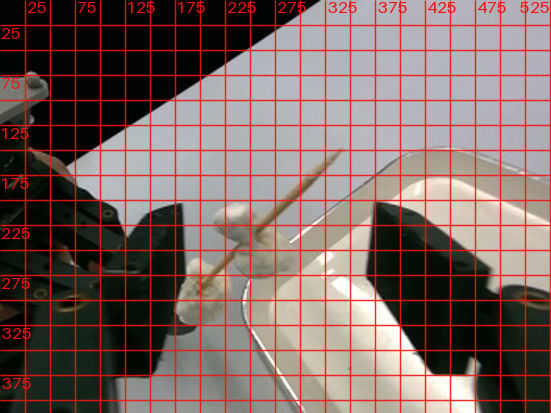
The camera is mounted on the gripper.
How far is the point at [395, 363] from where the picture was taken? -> Approx. 166 mm.
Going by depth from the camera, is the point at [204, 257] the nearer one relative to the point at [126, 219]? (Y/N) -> Y.
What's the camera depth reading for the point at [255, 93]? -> Approx. 396 mm.
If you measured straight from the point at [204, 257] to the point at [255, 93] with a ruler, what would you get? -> Approx. 210 mm.
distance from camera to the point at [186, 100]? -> Approx. 452 mm.
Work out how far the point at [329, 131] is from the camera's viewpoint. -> Approx. 302 mm.
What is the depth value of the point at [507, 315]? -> Approx. 64 mm.
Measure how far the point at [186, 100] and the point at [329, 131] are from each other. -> Approx. 225 mm.
